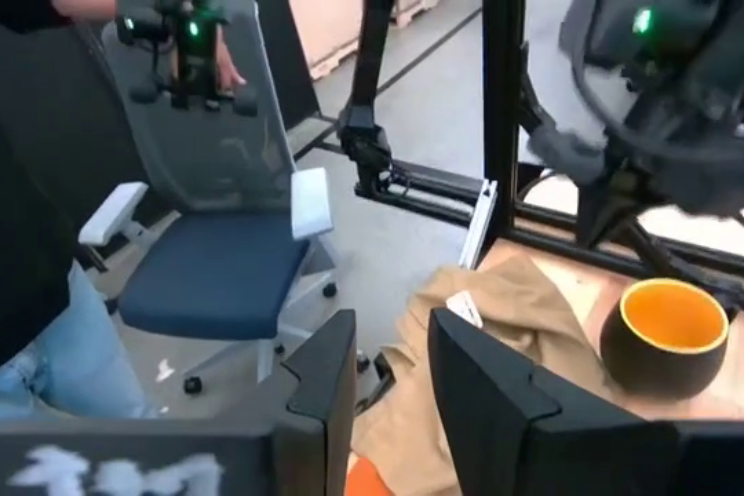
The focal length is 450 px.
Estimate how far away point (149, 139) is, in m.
1.377
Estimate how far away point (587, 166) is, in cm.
32.7
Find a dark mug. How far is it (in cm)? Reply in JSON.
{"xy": [666, 325], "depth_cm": 45.9}
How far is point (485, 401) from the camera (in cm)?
7.1
